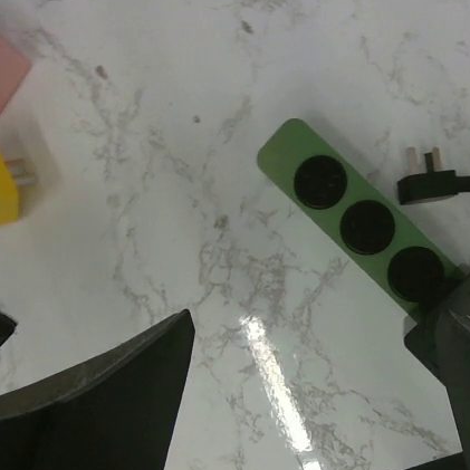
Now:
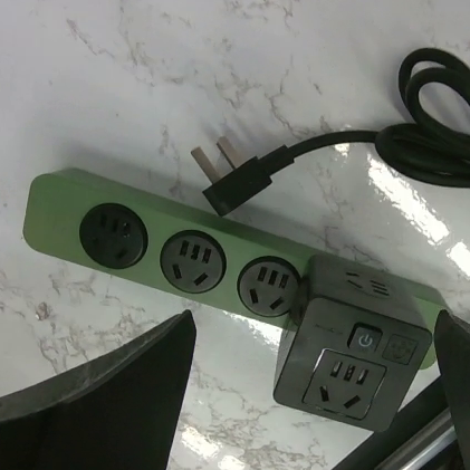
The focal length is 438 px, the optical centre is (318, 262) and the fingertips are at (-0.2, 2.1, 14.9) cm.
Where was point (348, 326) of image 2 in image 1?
out of view
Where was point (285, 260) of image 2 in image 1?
[438, 259]
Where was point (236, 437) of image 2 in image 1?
[305, 403]
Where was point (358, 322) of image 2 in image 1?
out of view
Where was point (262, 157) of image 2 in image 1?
[457, 176]
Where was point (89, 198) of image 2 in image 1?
[319, 147]
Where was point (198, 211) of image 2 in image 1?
[382, 196]
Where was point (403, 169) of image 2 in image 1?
out of view
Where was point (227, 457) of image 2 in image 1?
[287, 418]
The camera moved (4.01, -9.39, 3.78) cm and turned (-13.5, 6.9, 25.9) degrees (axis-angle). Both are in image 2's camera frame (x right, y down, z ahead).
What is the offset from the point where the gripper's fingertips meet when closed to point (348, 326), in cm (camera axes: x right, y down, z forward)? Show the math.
Same point in image 1: out of view, so can't triangulate
Depth ≈ 19.1 cm
Right of the camera = (x − centre x) × depth ÷ focal length = (348 − 318) × 19.1 ÷ 438 = 1.3 cm
Down from the camera = (y − centre y) × depth ÷ focal length = (326 − 262) × 19.1 ÷ 438 = 2.8 cm
Offset = (right, down, depth) − fingertips = (1.3, 2.8, 19.1) − (-0.2, 2.1, 14.9) = (1.5, 0.7, 4.2) cm
Is that point where the fingertips would close? no
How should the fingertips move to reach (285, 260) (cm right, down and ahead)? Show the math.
Same point in image 1: (438, 259)
Lens distortion: small
Without the rotation = (438, 259) rotated by (13.5, -6.9, -25.9) degrees = (351, 116)
Shift in y = 116 − 260 = -144 px
Pixels from centre = 116 − 262 = -146 px
Depth = (focal length × move down − pixels from centre × move ahead) ÷ shift = (438 × (-9.39) − (-146) × 3.78) ÷ (-144) = (-4112.82 − (-551.88)) ÷ (-144) = -3560.94 ÷ (-144) = 24.7 cm
Right of the camera = (x − centre x) × depth ÷ focal length = (285 − 318) × 24.7 ÷ 438 = -1.9 cm
Down from the camera = (y − centre y) × depth ÷ focal length = (260 − 262) × 24.7 ÷ 438 = -0.1 cm
Offset = (right, down, depth) − fingertips = (-1.9, -0.1, 24.7) − (-0.2, 2.1, 14.9) = (-1.7, -2.2, 9.8) cm
Is that point where the fingertips would close? no
